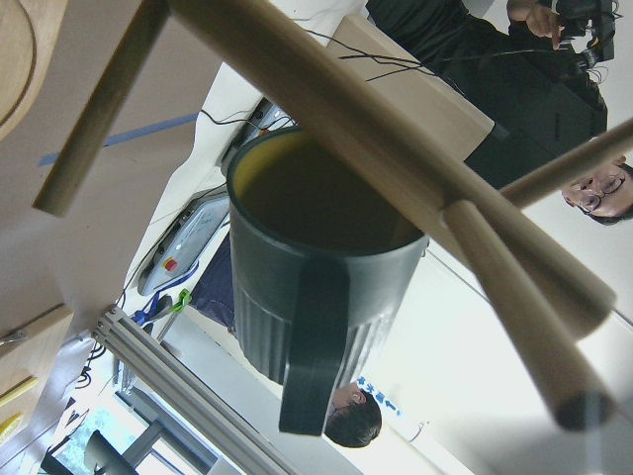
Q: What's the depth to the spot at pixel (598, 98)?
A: ~0.879 m
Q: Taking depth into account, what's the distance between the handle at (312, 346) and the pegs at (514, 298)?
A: ~0.066 m
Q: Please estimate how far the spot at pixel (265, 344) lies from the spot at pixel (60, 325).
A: ~0.488 m
